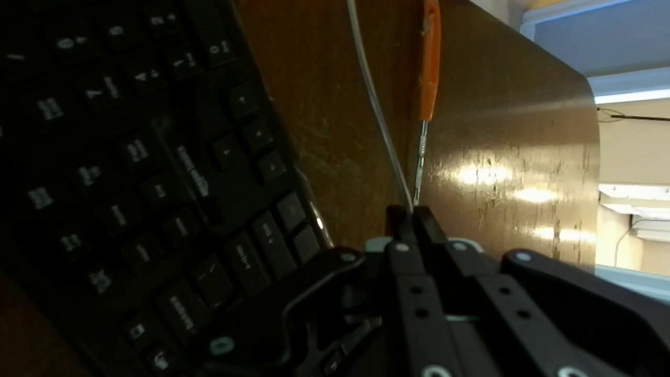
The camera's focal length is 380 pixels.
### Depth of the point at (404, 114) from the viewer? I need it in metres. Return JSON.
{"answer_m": 0.319}

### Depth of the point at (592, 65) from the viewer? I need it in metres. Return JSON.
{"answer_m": 1.960}

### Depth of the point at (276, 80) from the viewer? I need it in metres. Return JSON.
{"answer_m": 0.233}

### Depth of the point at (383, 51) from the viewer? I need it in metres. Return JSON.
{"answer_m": 0.298}

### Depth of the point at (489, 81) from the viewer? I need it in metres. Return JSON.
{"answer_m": 0.416}

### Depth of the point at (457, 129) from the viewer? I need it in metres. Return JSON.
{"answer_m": 0.377}

